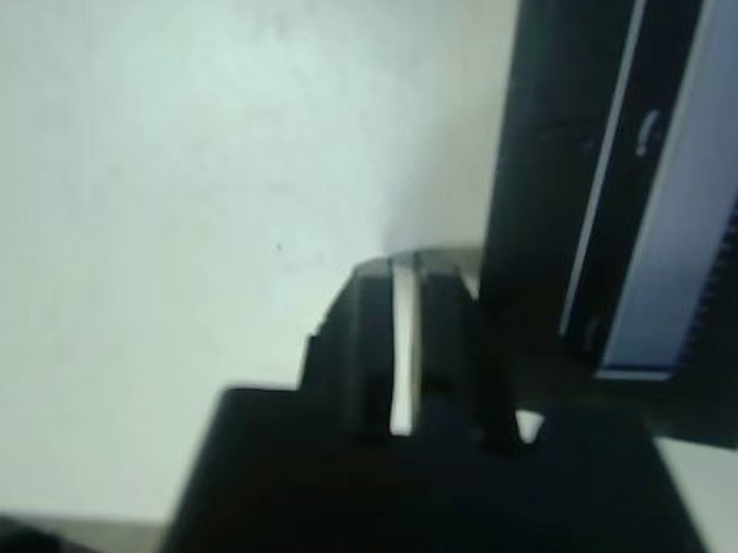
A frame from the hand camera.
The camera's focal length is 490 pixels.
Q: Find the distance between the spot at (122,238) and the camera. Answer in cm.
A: 13.8 centimetres
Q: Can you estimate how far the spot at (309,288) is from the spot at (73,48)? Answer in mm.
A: 78 millimetres
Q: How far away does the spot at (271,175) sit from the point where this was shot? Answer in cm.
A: 12.0 centimetres
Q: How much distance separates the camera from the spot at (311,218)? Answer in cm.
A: 12.1 centimetres
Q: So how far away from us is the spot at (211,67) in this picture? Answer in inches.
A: 4.5 inches
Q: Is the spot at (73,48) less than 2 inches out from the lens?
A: No
